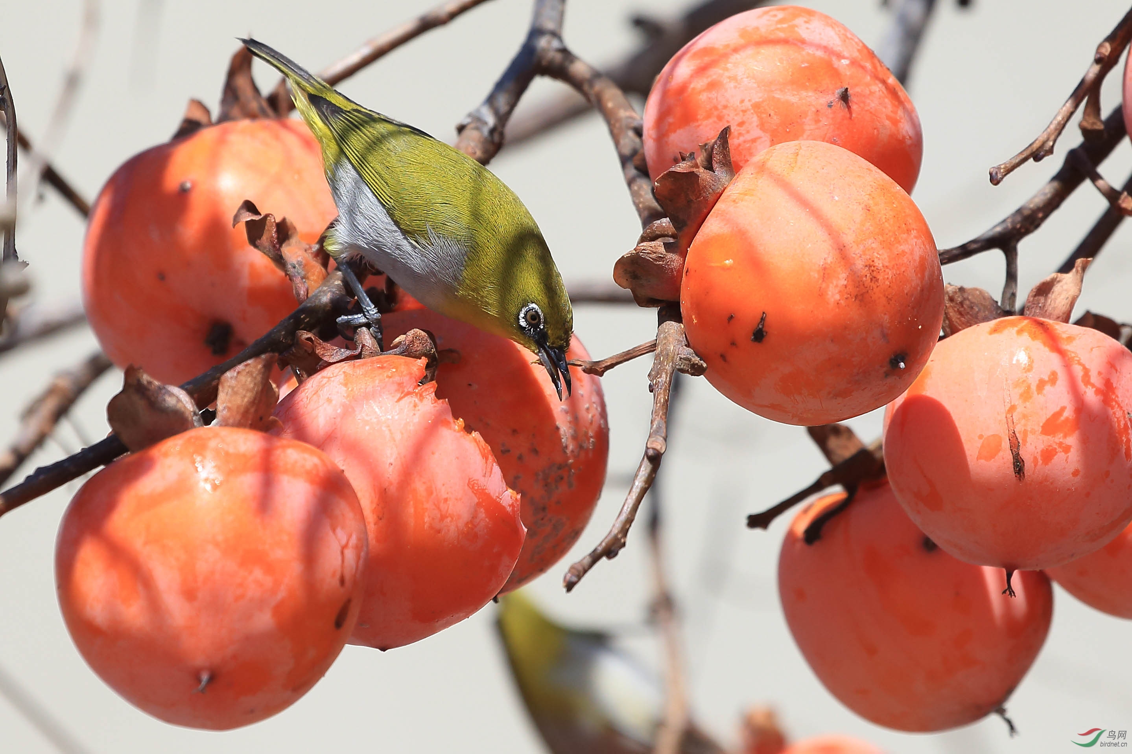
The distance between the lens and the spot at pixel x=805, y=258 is 22.5 cm.
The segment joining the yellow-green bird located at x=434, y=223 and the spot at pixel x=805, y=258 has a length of 13.6 cm.
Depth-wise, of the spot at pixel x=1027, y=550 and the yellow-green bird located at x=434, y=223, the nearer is the spot at pixel x=1027, y=550.
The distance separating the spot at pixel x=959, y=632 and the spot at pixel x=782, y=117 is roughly 9.7 cm.
